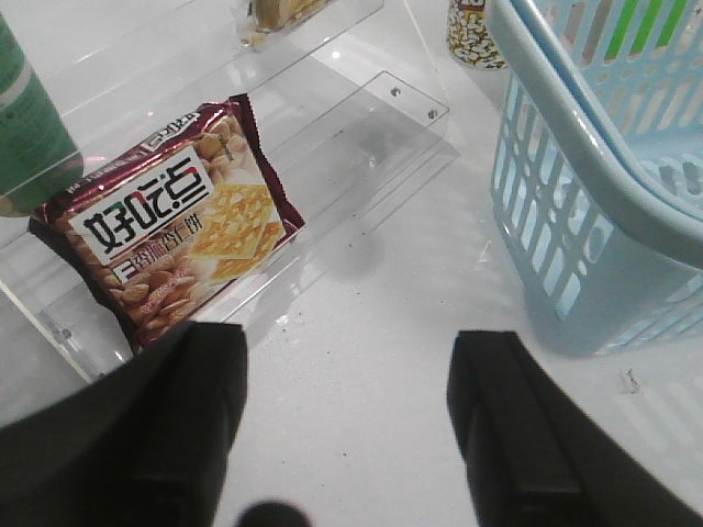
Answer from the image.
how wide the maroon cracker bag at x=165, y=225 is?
134 mm
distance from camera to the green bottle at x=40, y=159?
297 mm
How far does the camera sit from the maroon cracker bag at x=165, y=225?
324 mm
